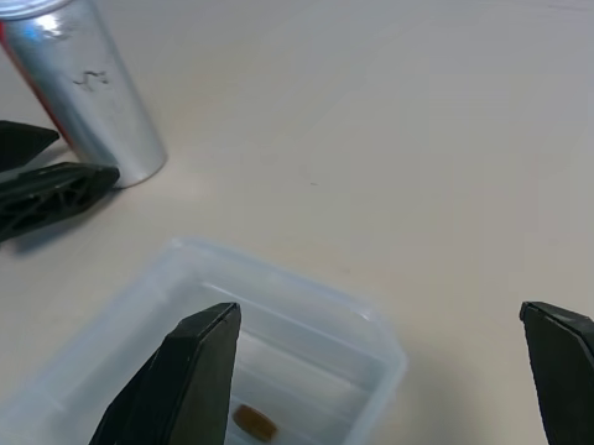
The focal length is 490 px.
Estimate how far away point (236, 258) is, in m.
0.256
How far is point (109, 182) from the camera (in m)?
0.296
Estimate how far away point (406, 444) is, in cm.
17.9
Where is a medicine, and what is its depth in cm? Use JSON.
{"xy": [254, 424], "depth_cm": 19.1}
